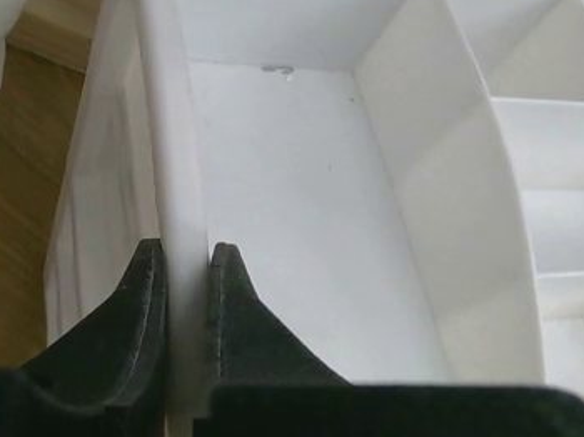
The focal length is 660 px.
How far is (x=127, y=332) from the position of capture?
93 mm

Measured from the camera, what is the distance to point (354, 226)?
0.238 m

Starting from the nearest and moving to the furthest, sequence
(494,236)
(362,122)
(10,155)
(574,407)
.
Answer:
1. (574,407)
2. (494,236)
3. (362,122)
4. (10,155)

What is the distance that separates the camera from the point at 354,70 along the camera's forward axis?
0.261 metres

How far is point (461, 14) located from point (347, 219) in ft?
0.286

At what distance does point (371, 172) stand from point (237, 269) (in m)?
0.131

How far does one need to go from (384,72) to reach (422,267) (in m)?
0.073

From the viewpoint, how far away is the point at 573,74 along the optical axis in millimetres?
250

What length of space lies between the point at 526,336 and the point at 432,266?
0.042m

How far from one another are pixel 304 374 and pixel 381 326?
0.152 metres

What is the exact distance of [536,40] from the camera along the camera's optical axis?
0.856 ft

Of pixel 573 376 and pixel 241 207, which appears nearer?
pixel 241 207

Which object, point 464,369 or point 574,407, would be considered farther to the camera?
point 464,369

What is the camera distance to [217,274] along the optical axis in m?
0.124

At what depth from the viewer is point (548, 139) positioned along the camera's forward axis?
0.769 ft

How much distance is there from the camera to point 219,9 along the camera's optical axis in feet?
0.712

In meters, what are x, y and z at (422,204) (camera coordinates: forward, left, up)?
(0.235, -0.045, 0.005)

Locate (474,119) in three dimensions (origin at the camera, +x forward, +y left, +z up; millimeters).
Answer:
(210, -57, 31)

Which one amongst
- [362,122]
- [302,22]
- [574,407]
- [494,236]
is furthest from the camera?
[362,122]

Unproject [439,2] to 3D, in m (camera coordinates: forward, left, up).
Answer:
(0.218, -0.049, 0.072)

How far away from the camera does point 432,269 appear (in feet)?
0.767

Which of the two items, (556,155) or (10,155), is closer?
(556,155)

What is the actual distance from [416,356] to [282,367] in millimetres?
155
